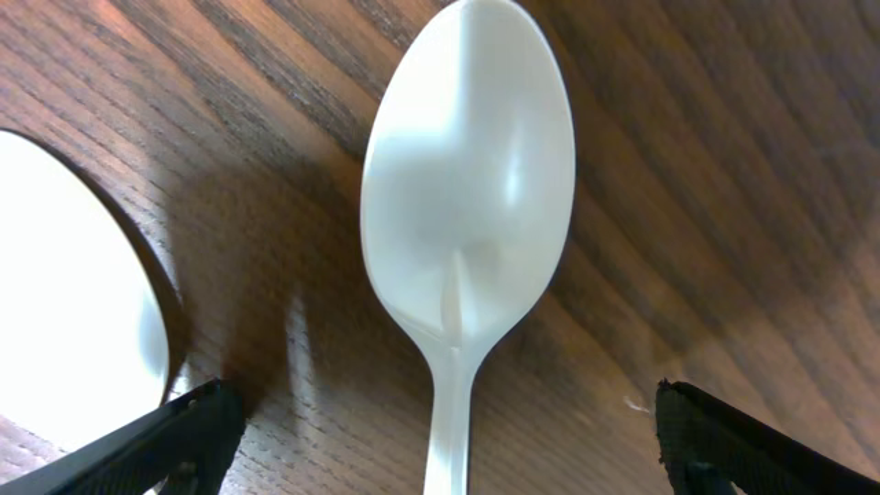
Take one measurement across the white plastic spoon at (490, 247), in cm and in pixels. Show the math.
Physical size ≈ 3.8 cm
Endpoints: (362, 242), (560, 251)
Apparent size = sqrt((560 - 362)^2 + (251 - 242)^2) = 198 px
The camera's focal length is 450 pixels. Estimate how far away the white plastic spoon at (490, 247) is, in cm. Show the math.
Depth = focal length * physical size / apparent size = 450 * 3.8 / 198 = 8.6 cm
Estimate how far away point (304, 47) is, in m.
0.078
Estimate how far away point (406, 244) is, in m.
0.084
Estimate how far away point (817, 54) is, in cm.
9.0
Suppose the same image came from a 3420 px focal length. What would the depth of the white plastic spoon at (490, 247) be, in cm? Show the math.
Depth = focal length * physical size / apparent size = 3420 * 3.8 / 198 = 65.6 cm
